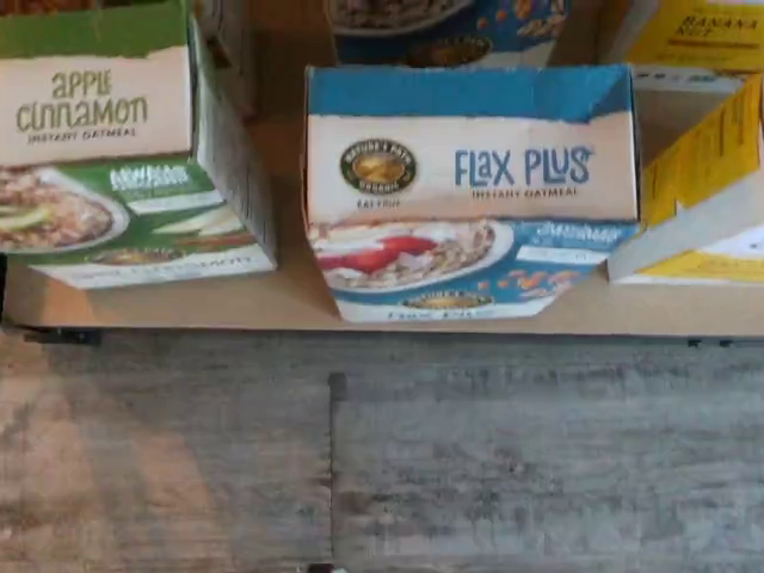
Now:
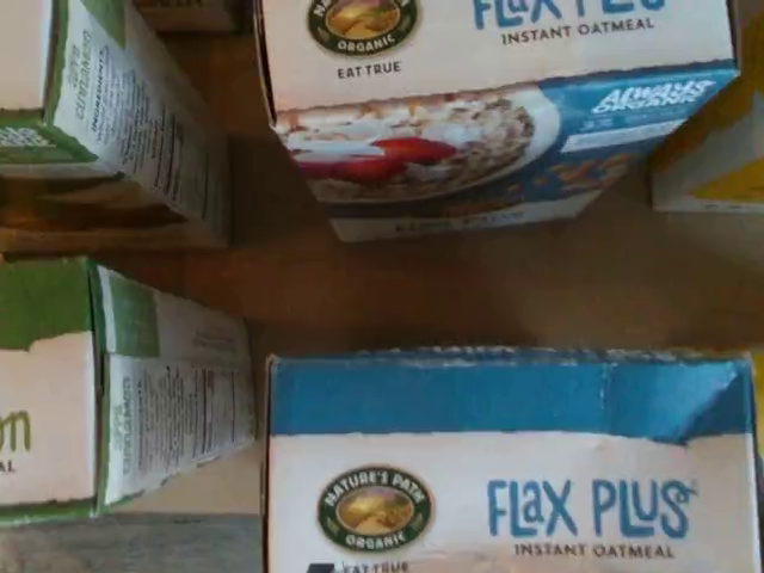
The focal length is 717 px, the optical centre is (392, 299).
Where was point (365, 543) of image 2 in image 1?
[372, 187]
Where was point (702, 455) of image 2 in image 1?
[598, 129]
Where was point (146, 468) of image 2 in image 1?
[217, 169]
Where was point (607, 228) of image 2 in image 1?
hidden
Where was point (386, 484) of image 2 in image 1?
[386, 150]
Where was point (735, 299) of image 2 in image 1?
hidden
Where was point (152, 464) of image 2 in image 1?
[220, 173]
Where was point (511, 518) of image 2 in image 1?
[470, 175]
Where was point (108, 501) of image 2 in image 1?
[199, 161]
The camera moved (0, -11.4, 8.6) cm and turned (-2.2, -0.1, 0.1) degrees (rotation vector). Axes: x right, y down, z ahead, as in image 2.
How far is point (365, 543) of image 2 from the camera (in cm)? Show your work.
In image 1: (372, 187)
Lens distortion: small
Without the rotation = (372, 187) rotated by (2.2, 0.1, -0.1) degrees = (373, 159)
Disparity in y = 159 − 543 = -384 px
Pixels from centre = 159 − 299 = -140 px
Depth = (focal length × move down − pixels from centre × move ahead) ÷ disparity = (717 × (-11.4) − (-140) × 8.6) ÷ (-384) = (-8173.8 − (-1204)) ÷ (-384) = -6969.8 ÷ (-384) = 18.2 cm
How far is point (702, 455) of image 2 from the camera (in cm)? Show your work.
In image 1: (598, 129)
Lens distortion: small
Without the rotation = (598, 129) rotated by (2.2, 0.1, -0.1) degrees = (601, 99)
Disparity in y = 99 − 455 = -356 px
Pixels from centre = 99 − 299 = -200 px
Depth = (focal length × move down − pixels from centre × move ahead) ÷ disparity = (717 × (-11.4) − (-200) × 8.6) ÷ (-356) = (-8173.8 − (-1720)) ÷ (-356) = -6453.8 ÷ (-356) = 18.1 cm
